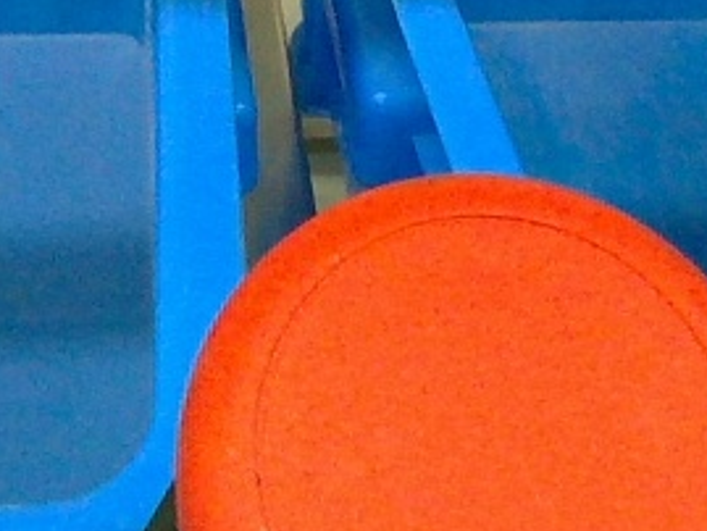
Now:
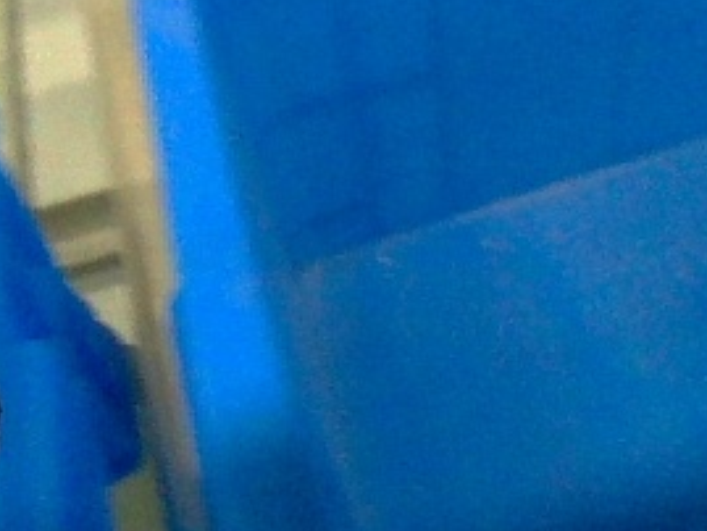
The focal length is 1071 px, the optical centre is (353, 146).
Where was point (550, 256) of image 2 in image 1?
[524, 67]
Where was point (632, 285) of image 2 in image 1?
[582, 99]
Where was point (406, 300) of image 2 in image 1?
hidden
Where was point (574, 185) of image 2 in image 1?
[552, 26]
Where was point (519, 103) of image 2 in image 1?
out of view
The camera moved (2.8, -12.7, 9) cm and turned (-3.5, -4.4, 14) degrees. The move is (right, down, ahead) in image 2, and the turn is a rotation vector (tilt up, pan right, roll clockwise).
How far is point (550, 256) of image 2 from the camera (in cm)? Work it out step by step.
In image 1: (524, 67)
Lens distortion: small
With the camera's turn undone = (524, 67) rotated by (3.5, 4.4, -14) degrees = (577, -50)
Disparity in y = -50 - 256 = -306 px
Pixels from centre = -50 - 146 = -196 px
Depth = (focal length · move down - pixels from centre · move ahead) / disparity = (1071 · (-12.7) - (-196) · 9) / (-306) = (-13601.7 - (-1764)) / (-306) = -11837.7 / (-306) = 38.7 cm
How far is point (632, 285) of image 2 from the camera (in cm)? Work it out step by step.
In image 1: (582, 99)
Lens distortion: small
With the camera's turn undone = (582, 99) rotated by (3.5, 4.4, -14) degrees = (644, -33)
Disparity in y = -33 - 285 = -318 px
Pixels from centre = -33 - 146 = -179 px
Depth = (focal length · move down - pixels from centre · move ahead) / disparity = (1071 · (-12.7) - (-179) · 9) / (-318) = (-13601.7 - (-1611)) / (-318) = -11990.7 / (-318) = 37.7 cm
